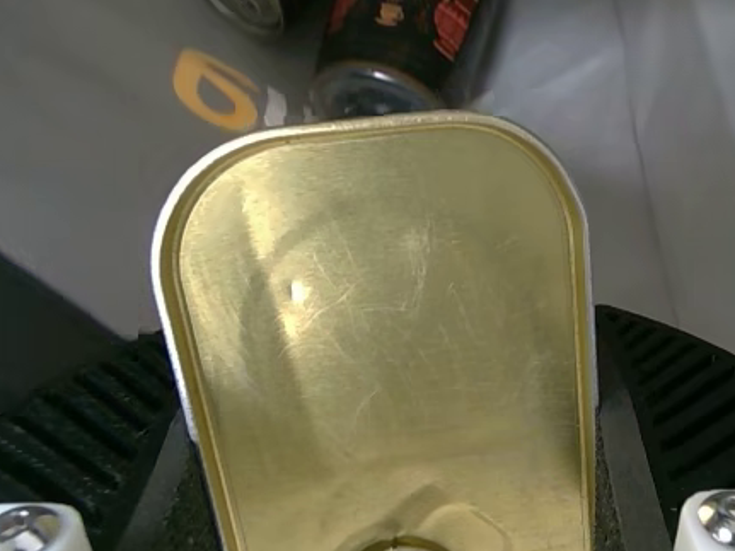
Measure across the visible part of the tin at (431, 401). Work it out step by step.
Real span ≈ 5.5 cm
Endpoints: (187, 406), (594, 399)
Apparent span = √((594 − 187)² + (406 − 399)²) = 407 px
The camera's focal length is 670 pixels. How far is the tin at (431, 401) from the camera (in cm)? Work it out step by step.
Distance = focal length × real span ÷ apparent span = 670 × 5.5 ÷ 407 = 9.1 cm
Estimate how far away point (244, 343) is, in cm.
8.8
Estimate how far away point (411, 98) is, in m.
0.263
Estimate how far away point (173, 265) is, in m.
0.086
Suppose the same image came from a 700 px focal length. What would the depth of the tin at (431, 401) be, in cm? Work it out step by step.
Distance = focal length × real span ÷ apparent span = 700 × 5.5 ÷ 407 = 9.5 cm
